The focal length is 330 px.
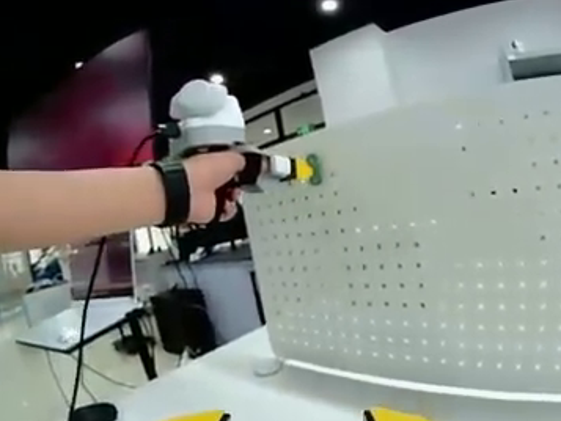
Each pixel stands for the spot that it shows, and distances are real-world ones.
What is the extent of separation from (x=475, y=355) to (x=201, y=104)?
424 mm

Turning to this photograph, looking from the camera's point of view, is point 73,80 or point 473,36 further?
point 473,36

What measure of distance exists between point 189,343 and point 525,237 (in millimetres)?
2639

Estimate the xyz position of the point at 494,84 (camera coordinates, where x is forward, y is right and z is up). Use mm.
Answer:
(2158, 1691, 1100)

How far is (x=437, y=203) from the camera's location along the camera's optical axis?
0.352 metres

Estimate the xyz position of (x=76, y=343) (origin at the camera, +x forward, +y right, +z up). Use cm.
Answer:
(54.6, -42.3, -25.3)

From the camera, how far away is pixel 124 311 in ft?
2.312

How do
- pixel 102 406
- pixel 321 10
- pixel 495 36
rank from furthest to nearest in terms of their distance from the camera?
pixel 321 10, pixel 495 36, pixel 102 406

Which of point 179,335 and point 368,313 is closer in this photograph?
point 368,313

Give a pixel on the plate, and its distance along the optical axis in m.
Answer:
[511, 247], 0.295 m

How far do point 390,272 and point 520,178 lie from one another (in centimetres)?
20.2

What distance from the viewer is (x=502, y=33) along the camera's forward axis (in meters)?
2.033

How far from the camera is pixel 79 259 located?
86.7 centimetres

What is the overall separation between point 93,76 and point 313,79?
3.535 m

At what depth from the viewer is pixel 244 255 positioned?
8.830 feet

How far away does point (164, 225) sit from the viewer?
0.281 m

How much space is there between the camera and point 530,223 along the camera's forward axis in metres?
0.279

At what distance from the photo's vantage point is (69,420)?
14.12 inches
